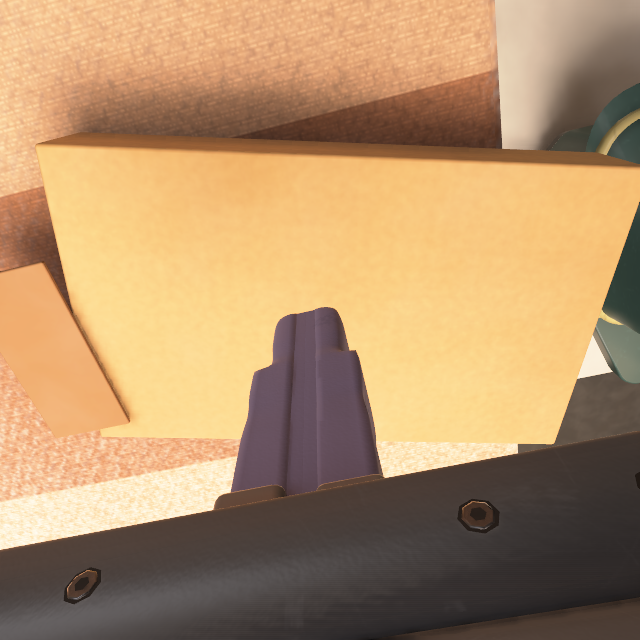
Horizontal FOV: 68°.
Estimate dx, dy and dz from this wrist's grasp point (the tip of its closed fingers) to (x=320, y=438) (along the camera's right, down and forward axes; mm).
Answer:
(2, 18, -60)

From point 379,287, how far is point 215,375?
111 mm

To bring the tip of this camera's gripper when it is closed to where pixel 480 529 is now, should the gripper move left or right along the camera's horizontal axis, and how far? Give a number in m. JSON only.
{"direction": "right", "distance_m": 0.021}

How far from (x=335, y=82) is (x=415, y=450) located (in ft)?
0.902

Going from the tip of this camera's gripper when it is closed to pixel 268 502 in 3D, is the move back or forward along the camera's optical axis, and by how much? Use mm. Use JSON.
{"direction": "back", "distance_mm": 87}

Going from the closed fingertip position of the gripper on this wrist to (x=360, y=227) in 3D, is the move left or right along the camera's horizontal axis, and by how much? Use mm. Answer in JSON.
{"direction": "right", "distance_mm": 23}

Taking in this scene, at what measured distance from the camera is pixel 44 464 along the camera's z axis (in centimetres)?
38.1

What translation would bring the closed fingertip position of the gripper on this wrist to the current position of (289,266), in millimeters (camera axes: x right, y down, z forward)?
(-14, -34, 100)

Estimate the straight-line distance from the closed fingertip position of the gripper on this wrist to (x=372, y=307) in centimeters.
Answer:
11.8

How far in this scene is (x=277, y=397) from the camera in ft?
0.357

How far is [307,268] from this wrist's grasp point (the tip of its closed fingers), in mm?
107

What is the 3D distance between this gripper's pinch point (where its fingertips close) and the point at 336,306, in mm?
113

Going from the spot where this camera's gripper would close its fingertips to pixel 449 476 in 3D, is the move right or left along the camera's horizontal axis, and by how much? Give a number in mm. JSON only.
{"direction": "right", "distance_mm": 19}

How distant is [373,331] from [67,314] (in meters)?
0.170

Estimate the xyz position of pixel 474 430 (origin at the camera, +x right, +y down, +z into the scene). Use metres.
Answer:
(0.101, 0.072, 0.309)

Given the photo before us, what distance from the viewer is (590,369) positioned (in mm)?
1282

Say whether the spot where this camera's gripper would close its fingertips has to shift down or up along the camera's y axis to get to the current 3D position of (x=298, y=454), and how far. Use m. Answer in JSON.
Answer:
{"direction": "down", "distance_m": 0.020}

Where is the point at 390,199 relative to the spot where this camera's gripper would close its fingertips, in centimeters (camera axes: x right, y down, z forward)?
(3.8, -6.6, 8.5)

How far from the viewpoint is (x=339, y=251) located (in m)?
0.250

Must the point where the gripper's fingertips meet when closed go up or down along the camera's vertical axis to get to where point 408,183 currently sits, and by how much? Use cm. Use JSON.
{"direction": "up", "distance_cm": 7.3}
